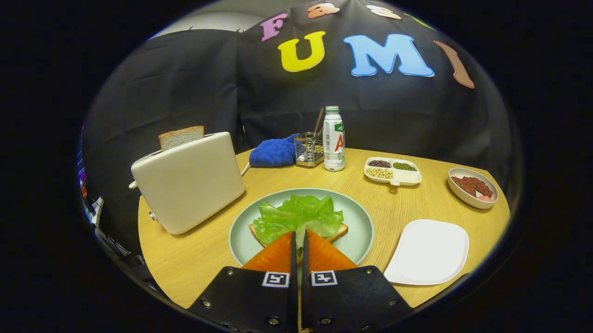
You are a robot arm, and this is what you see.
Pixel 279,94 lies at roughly 71.1 centimeters from the camera.
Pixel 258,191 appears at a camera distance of 36.5 centimeters.
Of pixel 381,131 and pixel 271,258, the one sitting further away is pixel 381,131.
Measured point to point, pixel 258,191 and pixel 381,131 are 51.2 centimeters apart.
